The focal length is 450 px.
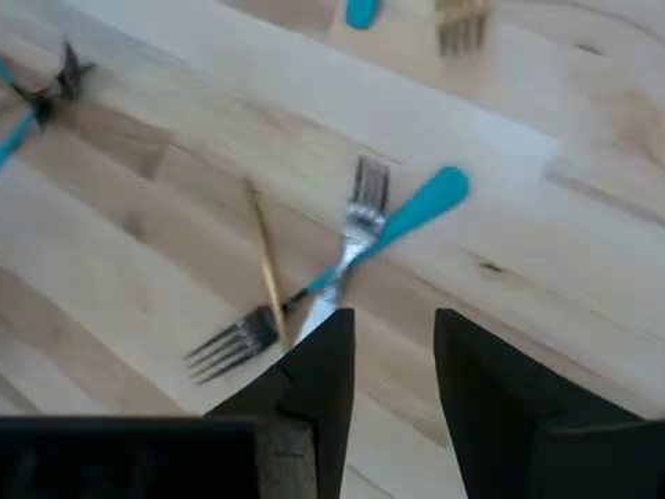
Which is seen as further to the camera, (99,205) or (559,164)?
(99,205)

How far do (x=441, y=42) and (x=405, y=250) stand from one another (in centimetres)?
11.5

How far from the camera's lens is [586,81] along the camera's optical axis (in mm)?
214

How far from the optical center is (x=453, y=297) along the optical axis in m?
0.244

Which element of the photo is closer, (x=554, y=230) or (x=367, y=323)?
(x=554, y=230)

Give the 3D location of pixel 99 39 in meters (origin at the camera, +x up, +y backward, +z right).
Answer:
(0.159, -0.350, -0.177)

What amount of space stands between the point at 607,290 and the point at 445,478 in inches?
5.30

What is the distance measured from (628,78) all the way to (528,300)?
0.117m

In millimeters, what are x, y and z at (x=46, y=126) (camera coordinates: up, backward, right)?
(100, -377, -233)

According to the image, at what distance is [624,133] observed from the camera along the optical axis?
20.8 cm

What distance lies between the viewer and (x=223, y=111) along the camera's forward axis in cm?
30.4

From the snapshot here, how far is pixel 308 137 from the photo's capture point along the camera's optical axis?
27.8 cm

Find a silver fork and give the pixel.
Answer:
(353, 228)

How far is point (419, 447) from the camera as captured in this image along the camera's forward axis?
0.834 ft

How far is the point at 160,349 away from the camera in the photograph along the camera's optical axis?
0.333 m

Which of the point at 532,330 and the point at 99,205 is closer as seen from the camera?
the point at 532,330

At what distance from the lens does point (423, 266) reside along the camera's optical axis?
251mm

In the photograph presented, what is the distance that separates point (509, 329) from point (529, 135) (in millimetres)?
101
